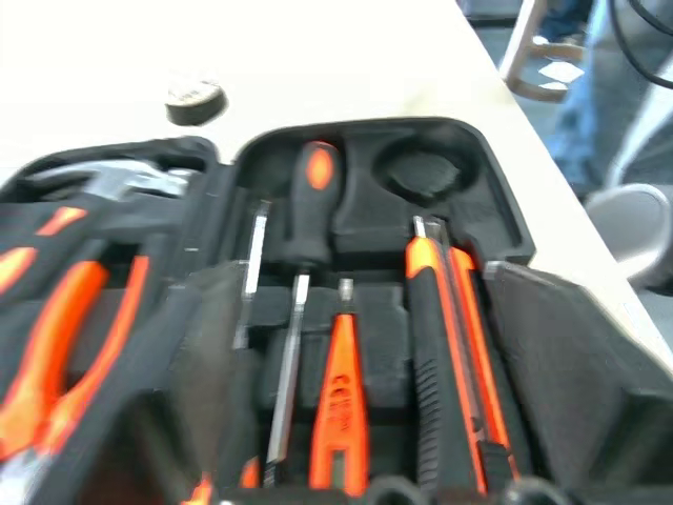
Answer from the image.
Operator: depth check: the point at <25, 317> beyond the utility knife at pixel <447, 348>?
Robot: yes
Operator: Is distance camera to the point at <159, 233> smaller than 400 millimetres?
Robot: yes
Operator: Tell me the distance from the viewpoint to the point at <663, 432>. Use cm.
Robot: 5.9 centimetres
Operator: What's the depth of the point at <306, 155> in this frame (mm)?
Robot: 240 millimetres
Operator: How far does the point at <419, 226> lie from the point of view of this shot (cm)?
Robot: 19.7 centimetres
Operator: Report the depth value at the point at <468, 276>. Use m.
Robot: 0.175 metres
